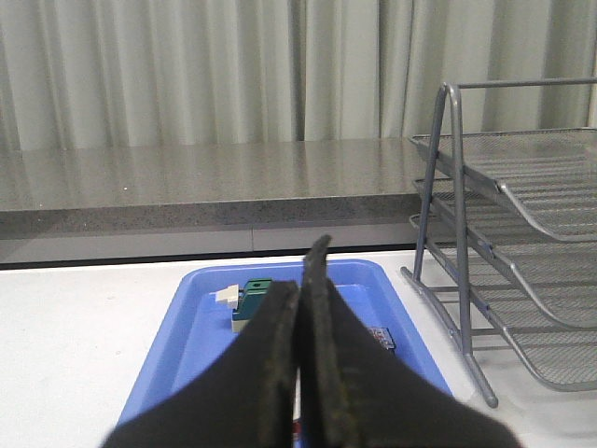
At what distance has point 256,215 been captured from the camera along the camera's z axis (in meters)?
0.730

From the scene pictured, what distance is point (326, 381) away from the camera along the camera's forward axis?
0.072 m

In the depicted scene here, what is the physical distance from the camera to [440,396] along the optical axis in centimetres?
6.8

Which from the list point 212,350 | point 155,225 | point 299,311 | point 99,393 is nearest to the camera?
point 299,311

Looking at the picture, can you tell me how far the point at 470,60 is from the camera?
1.259 meters

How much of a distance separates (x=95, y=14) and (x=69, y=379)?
3.495ft

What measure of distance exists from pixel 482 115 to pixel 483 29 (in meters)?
0.225

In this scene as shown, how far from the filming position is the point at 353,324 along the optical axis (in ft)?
0.299

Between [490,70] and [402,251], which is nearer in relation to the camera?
[402,251]

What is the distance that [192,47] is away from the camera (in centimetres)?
120.6

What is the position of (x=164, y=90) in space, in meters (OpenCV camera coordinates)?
(-0.371, -0.312, 1.266)

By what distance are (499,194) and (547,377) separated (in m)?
0.149

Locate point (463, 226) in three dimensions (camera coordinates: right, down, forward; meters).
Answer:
(0.157, 0.022, 0.440)

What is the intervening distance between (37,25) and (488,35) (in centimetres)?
119.2

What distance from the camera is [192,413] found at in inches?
2.54

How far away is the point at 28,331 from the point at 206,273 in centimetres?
21.7

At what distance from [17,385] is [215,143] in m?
0.930

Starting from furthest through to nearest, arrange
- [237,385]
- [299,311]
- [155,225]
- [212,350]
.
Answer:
[155,225], [212,350], [299,311], [237,385]

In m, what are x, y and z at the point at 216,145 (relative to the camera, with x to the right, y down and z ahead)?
(-0.227, -0.160, 1.257)

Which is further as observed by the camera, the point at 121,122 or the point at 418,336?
the point at 121,122

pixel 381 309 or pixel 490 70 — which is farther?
pixel 490 70

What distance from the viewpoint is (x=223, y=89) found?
125.5 cm

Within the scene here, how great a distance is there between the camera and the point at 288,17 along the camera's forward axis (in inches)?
46.60
